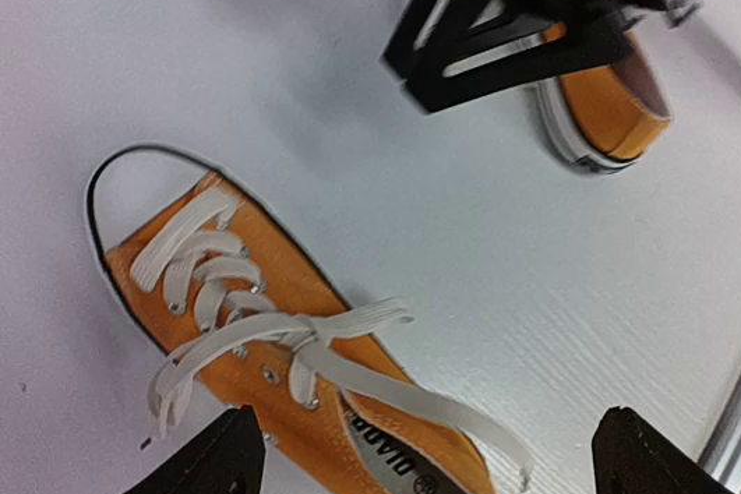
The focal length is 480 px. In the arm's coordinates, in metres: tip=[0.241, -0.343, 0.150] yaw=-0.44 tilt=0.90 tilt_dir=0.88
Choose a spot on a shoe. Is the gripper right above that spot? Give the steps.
Shoe: at (603, 115)
Where the gripper would land: (369, 415)
Error right in the image ≈ 0.130 m
Error up in the image ≈ 0.161 m
Image right, in the arm's axes = (cos(yaw), sin(yaw)) = (cos(-0.44), sin(-0.44)) = (0.905, -0.426)
Image up, in the arm's axes = (-sin(yaw), cos(yaw)) = (0.426, 0.905)
Move = error right · image right + error up · image up = 0.130 · (0.905, -0.426) + 0.161 · (0.426, 0.905) = (0.186, 0.090) m
Target = tip + move = (0.241, -0.343) + (0.186, 0.090) = (0.427, -0.253) m
Distance to move = √(0.186² + 0.090²) = 0.207 m
Lined up (within 0.02 m)? 0.207 ≥ 0.02, so no
